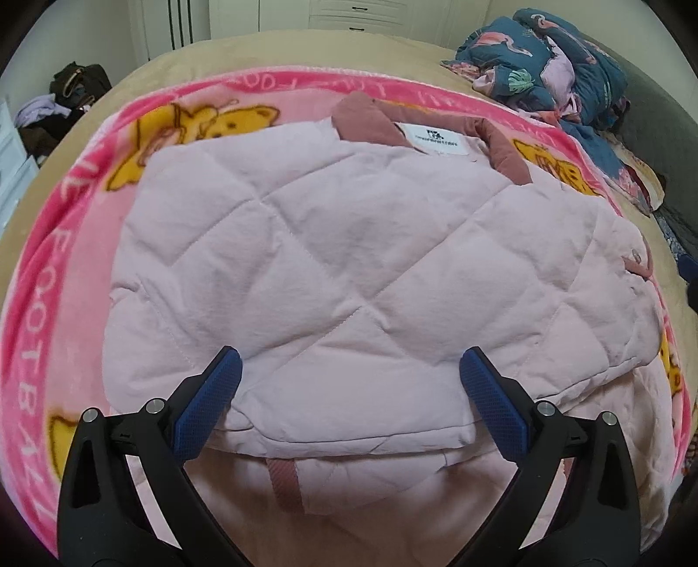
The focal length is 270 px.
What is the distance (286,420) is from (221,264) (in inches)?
2.69

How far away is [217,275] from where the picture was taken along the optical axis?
10.3cm

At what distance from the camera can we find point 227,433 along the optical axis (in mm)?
85

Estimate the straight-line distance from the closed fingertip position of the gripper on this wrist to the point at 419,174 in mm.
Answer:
103

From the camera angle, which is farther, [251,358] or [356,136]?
[356,136]

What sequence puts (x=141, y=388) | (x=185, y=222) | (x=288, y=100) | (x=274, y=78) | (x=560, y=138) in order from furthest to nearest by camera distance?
(x=560, y=138), (x=274, y=78), (x=288, y=100), (x=185, y=222), (x=141, y=388)

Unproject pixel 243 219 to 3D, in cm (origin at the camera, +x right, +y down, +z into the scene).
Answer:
(-4.9, -2.7, 11.6)

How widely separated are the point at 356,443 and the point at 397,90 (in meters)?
0.488

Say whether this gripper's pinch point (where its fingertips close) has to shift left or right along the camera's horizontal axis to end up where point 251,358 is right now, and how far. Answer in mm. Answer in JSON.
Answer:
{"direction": "left", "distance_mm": 39}

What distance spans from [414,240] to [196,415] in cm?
11.0

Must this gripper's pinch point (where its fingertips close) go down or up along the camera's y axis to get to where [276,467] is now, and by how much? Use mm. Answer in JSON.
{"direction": "down", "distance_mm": 43}

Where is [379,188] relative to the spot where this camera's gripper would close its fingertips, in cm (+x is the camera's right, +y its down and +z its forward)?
(1.6, -8.0, 0.0)

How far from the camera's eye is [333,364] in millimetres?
100

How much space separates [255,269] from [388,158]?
0.102 meters

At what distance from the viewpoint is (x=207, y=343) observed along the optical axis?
0.305ft

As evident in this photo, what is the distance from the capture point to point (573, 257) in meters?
0.124

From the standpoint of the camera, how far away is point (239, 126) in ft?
0.878

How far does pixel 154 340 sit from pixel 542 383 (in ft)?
0.556

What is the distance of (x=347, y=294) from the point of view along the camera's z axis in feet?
0.352

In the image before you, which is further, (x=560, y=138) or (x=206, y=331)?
(x=560, y=138)

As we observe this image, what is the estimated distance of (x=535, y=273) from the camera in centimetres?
11.5

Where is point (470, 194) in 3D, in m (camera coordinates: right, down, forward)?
(0.068, -0.047, 0.136)

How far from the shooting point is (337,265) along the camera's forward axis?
111 millimetres

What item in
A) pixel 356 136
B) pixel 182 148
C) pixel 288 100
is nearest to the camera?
pixel 182 148

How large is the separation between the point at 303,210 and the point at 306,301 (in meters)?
0.045

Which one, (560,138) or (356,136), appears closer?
(356,136)

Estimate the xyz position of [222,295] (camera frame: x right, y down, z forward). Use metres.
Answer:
(-0.051, 0.007, 0.100)
